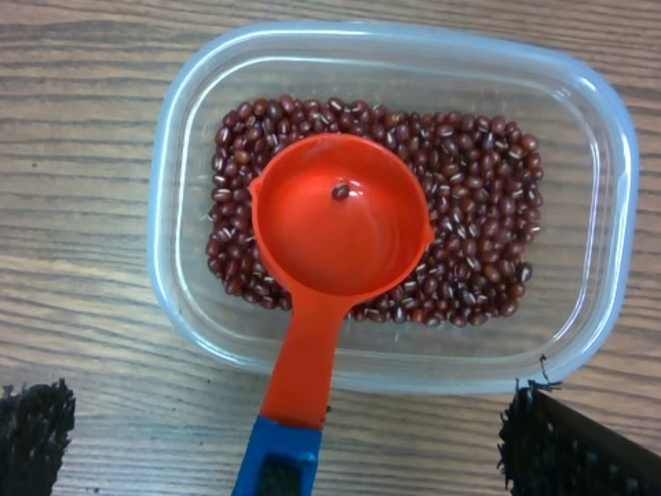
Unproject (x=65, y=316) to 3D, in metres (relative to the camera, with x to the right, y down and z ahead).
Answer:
(-0.131, 0.034, 0.210)

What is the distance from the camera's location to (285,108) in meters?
0.178

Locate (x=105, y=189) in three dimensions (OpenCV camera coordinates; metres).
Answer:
(-0.110, -0.029, 0.209)

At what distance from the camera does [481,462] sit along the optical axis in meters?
0.232

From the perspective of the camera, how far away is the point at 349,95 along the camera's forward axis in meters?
0.180

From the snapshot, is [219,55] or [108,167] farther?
[108,167]

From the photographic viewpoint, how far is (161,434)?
0.713ft

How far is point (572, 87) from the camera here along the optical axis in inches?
6.01

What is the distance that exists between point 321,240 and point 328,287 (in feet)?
0.073

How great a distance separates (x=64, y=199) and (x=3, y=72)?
68 mm

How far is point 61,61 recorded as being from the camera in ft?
0.671

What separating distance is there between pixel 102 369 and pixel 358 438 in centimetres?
13.3

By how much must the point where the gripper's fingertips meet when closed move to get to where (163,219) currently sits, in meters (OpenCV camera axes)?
(-0.046, -0.044, 0.046)

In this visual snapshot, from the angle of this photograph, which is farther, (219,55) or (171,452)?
(171,452)

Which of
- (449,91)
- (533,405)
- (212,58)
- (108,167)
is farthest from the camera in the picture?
(108,167)

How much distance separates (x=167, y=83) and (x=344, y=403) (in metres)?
0.180

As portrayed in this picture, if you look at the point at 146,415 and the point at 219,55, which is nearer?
the point at 219,55

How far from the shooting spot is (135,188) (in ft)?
0.691

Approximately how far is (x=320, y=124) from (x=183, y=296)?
3.42 inches

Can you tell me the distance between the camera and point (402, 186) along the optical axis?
6.81 inches

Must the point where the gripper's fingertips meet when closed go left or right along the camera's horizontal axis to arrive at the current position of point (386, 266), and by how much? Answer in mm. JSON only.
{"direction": "right", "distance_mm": 28}

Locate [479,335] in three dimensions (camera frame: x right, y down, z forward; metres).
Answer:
(0.072, 0.043, 0.224)

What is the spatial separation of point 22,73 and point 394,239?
0.194m

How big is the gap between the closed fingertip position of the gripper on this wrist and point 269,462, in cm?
5.1

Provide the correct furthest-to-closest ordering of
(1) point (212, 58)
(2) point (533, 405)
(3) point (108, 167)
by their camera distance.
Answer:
1. (3) point (108, 167)
2. (1) point (212, 58)
3. (2) point (533, 405)

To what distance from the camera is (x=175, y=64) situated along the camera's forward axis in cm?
21.0

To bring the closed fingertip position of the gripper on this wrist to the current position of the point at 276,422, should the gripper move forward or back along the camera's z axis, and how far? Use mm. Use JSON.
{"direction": "forward", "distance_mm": 43}
